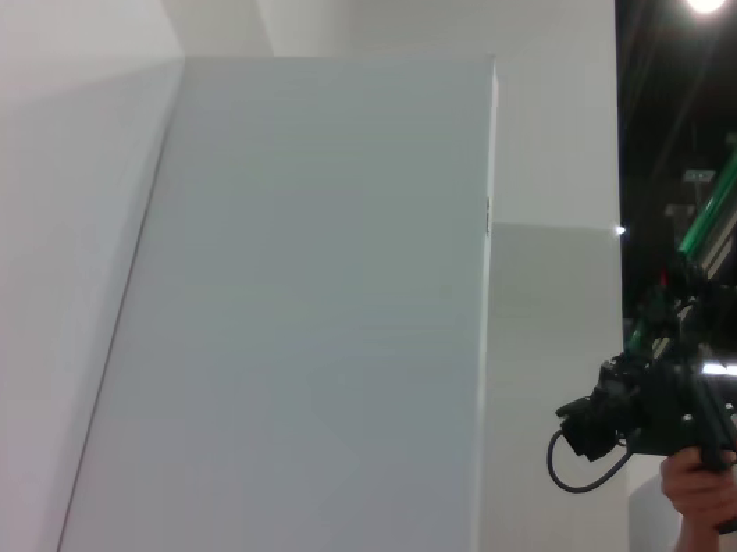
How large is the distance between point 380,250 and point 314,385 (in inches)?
6.75

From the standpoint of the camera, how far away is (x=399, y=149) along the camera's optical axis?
3.289ft

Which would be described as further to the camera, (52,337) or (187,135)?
(187,135)

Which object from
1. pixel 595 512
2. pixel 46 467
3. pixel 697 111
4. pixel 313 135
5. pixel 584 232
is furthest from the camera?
pixel 697 111

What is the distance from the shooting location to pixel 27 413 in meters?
0.736

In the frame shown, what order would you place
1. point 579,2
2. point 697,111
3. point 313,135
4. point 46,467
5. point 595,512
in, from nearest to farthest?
point 46,467, point 313,135, point 595,512, point 579,2, point 697,111

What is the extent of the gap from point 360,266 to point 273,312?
0.109m

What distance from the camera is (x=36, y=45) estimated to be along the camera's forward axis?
2.411ft

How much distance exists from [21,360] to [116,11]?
38.6 centimetres

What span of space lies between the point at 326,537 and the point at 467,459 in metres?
0.155

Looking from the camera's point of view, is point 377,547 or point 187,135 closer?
point 377,547

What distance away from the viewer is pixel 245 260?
0.940 meters

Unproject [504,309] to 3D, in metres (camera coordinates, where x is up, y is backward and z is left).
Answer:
(-0.085, -2.153, -0.343)

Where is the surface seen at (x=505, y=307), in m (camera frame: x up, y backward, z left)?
(-0.081, -2.155, -0.347)

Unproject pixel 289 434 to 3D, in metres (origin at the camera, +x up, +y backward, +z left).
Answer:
(-0.158, -0.845, 0.078)

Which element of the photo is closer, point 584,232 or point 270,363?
point 270,363

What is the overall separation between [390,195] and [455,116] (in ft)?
0.453

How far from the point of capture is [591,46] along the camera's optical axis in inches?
99.61

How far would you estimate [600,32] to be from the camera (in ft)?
8.382

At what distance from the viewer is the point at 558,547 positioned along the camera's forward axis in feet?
6.163

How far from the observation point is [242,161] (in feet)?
3.293

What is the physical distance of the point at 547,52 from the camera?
253.2 cm

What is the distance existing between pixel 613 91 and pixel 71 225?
197.7 centimetres
